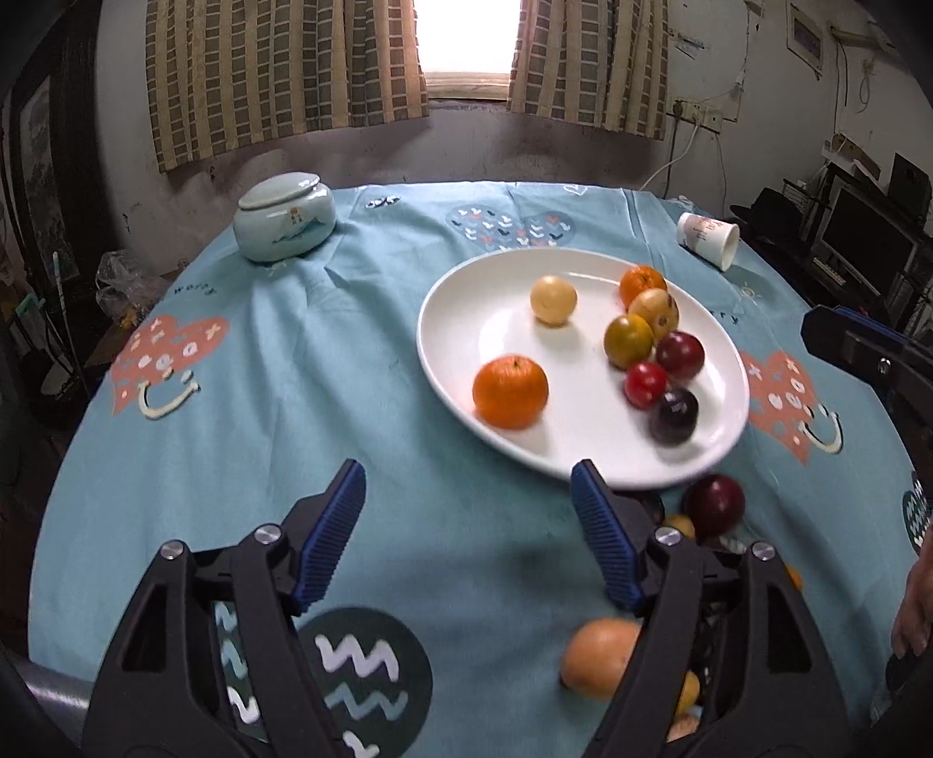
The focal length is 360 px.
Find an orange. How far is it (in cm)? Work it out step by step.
Pixel: (510, 388)
Edges: (472, 392), (548, 392)
Size in the image = 548 − 472 = 76 px
Physical size ≈ 4.4 cm
Distance = focal length × physical size / size in the image = 360 × 4.4 / 76 = 20.8 cm
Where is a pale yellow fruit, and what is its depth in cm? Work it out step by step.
Pixel: (552, 295)
Edges: (531, 288), (572, 312)
Size in the image = √((572 − 531)² + (312 − 288)²) = 48 px
Physical size ≈ 3.8 cm
Distance = focal length × physical size / size in the image = 360 × 3.8 / 48 = 28.5 cm
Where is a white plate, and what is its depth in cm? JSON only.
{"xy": [477, 316], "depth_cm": 28.9}
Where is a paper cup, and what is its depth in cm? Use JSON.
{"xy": [714, 241], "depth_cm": 37.6}
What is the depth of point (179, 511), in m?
0.161
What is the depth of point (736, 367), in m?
0.224
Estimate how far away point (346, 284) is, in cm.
32.8
